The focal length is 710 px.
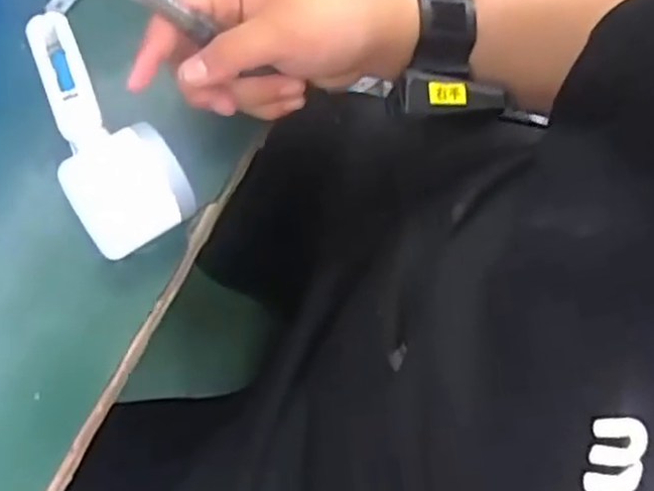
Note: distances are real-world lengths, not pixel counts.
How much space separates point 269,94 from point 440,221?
125mm

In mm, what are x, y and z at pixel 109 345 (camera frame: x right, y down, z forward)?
(-112, 48, 376)

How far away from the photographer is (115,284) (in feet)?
1.287

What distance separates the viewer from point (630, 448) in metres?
0.213

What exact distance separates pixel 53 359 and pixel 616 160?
283 millimetres

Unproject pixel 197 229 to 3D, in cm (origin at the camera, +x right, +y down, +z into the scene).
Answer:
(-7.4, -1.2, 40.7)

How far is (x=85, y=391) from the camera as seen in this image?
1.199 feet

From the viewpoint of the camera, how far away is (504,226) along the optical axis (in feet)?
1.137

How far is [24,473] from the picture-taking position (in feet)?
1.135

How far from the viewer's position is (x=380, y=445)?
14.44 inches

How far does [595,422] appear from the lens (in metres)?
0.227

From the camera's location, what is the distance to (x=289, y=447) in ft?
1.536

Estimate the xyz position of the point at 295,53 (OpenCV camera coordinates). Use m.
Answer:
(-0.017, -0.108, 0.381)

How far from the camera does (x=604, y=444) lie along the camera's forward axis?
8.70 inches
